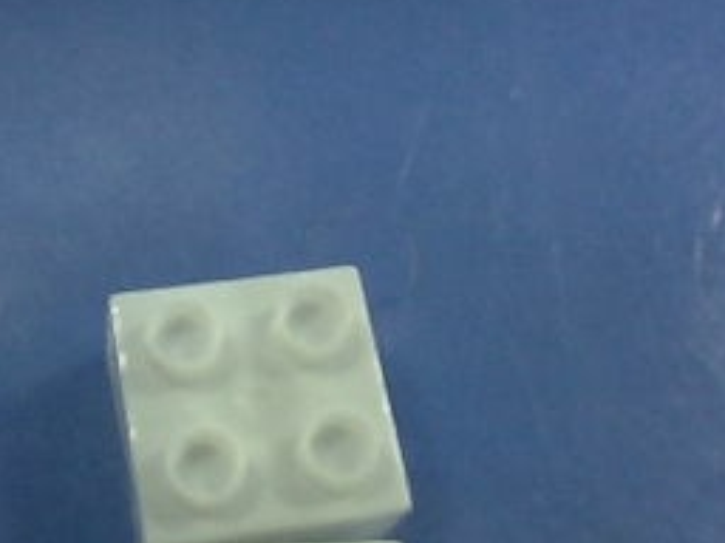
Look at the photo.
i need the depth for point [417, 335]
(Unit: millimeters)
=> 188
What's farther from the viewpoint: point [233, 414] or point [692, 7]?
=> point [692, 7]
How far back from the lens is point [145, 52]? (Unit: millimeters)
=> 199
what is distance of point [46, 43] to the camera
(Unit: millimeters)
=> 196
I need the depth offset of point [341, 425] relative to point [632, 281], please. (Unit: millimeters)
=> -39
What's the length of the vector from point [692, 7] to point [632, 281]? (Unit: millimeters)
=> 50
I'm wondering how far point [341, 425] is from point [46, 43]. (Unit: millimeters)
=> 79
